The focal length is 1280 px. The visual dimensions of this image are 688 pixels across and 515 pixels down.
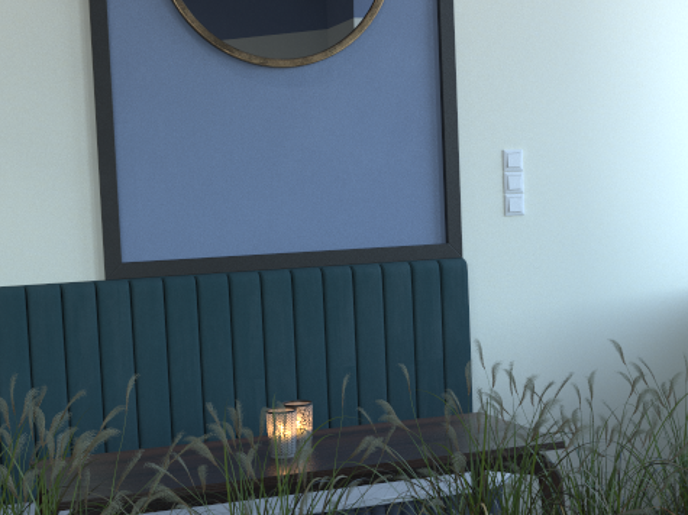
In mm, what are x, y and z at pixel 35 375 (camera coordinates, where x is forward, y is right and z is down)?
(4131, -992, 380)

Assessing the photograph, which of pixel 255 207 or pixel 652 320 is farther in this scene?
pixel 652 320

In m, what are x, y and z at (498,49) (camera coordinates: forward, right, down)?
(4.74, 0.57, -0.76)

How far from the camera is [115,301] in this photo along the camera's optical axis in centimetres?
421

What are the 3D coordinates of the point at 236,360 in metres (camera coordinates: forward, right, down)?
(4.36, -0.36, 0.35)

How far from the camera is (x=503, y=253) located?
15.7 feet

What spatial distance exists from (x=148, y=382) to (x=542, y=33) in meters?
1.94

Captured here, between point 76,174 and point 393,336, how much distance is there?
4.04 feet

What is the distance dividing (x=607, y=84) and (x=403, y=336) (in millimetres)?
1273

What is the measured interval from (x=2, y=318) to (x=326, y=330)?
1096 millimetres

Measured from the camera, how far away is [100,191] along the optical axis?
13.9 ft

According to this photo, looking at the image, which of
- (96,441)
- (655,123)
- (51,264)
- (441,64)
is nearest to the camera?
(96,441)

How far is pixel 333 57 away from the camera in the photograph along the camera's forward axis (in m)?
4.52

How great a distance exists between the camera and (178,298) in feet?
14.0

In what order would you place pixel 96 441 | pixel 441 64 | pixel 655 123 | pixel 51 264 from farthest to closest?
pixel 655 123 > pixel 441 64 > pixel 51 264 > pixel 96 441

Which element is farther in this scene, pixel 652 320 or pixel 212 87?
pixel 652 320

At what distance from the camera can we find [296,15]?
4.45 meters

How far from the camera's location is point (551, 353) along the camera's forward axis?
15.9 feet

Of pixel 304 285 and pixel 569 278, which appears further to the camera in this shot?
pixel 569 278

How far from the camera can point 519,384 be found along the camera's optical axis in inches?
190

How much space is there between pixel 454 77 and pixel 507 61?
0.24 m

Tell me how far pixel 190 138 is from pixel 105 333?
719mm

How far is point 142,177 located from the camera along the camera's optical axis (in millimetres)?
4303
